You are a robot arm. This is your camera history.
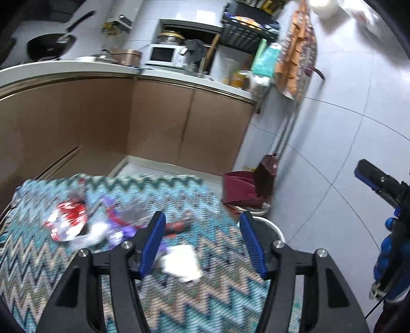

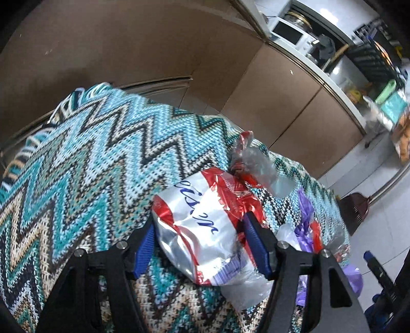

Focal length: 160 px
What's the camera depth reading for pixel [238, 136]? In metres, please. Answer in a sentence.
Its depth is about 0.239 m.
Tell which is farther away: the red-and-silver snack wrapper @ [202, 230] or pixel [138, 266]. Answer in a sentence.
It would be the red-and-silver snack wrapper @ [202, 230].
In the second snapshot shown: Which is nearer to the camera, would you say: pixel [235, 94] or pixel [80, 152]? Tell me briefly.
Looks like pixel [80, 152].
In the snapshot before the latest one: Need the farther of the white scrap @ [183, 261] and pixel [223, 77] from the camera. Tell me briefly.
Pixel [223, 77], by depth.
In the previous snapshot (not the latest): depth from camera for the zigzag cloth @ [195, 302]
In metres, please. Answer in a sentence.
I'd estimate 0.189 m.
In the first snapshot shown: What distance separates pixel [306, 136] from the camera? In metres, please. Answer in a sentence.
It's about 0.646 m away.
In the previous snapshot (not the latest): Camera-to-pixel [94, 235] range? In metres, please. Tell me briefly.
About 0.211 m from the camera.
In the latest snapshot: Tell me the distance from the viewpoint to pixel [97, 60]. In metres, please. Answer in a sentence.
The depth is 0.170 m.
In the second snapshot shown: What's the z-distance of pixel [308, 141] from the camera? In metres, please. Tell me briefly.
About 0.874 m.
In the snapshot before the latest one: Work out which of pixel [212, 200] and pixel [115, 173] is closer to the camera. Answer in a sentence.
Pixel [212, 200] is nearer.
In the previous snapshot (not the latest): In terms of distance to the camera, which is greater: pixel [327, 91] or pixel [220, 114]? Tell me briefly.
Probably pixel [220, 114].
